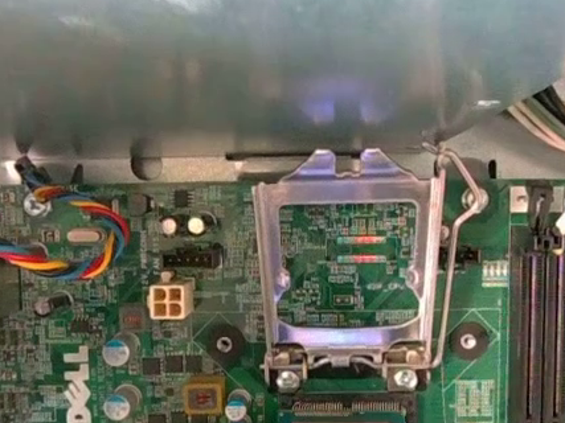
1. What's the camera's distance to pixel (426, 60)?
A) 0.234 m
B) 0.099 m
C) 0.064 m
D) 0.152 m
C)
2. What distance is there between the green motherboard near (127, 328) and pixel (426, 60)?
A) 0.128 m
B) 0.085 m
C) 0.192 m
A)
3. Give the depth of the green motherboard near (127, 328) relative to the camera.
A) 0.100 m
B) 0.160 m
B)
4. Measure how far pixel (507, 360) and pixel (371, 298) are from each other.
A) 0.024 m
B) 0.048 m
B)
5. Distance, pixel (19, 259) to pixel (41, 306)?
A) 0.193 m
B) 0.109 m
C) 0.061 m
C)
